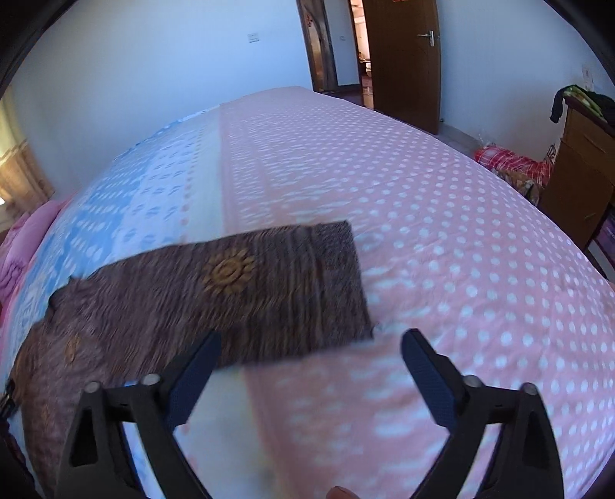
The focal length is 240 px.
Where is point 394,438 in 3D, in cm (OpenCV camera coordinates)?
(5.9, 12.1, 12.5)

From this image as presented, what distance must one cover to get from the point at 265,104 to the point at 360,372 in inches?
33.82

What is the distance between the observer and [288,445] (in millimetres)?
130

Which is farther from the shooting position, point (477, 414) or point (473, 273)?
point (473, 273)

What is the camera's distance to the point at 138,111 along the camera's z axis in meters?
1.25

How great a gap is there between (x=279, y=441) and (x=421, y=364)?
11.8cm

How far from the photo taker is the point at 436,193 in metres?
0.27

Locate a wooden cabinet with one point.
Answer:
(580, 173)

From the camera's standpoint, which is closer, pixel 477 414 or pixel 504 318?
pixel 477 414

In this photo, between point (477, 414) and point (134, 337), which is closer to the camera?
point (477, 414)

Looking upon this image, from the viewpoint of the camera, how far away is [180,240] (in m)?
0.27

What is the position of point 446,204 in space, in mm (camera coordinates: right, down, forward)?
(168, -75, 252)

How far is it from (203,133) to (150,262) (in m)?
0.53

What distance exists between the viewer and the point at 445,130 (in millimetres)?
1625

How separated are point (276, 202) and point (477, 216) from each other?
255 mm

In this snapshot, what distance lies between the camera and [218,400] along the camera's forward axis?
15.0 cm

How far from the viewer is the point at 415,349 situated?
0.09m

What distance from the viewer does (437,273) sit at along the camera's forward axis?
19.8 centimetres
